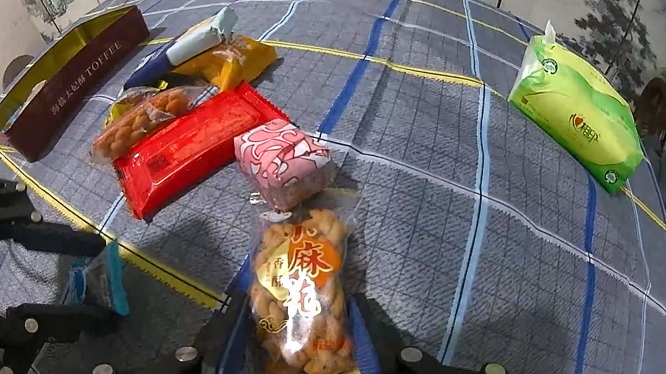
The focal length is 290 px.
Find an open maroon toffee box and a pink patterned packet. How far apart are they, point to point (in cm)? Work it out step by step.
Open maroon toffee box: pixel (82, 80), depth ≈ 22.7 cm
Pink patterned packet: pixel (281, 161), depth ≈ 12.7 cm
Offset in the image plane ≈ 26.7 cm
Depth offset = 22.7 − 12.7 = 10.0 cm
Distance = √(offset in the image plane² + depth offset²) = √(26.7² + 10.0²) = 28.5 cm
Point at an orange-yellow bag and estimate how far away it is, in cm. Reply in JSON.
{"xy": [237, 62], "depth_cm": 18.4}
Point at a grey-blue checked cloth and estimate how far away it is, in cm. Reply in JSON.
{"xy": [420, 95], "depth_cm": 18.5}
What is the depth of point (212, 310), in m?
0.13
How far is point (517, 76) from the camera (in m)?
0.18
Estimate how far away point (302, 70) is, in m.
0.21
